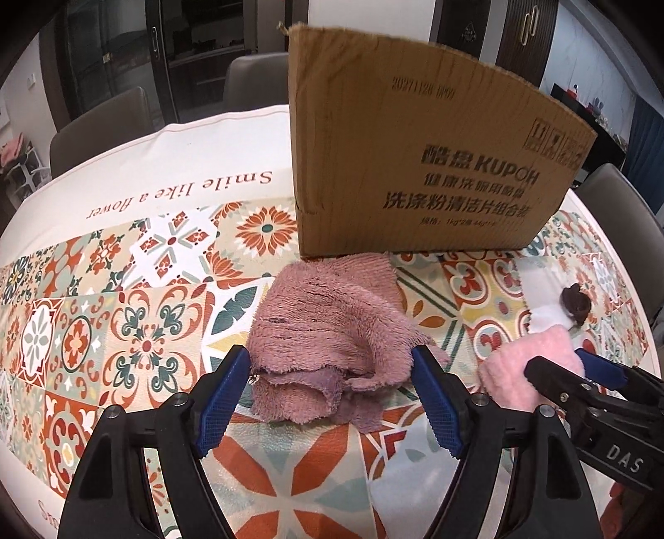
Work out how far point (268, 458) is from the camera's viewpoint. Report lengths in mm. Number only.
111
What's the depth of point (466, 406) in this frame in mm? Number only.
68
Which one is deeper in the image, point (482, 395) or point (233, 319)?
point (233, 319)
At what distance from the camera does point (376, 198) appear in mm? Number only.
141
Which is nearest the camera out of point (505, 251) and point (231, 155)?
point (505, 251)
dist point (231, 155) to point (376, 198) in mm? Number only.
232
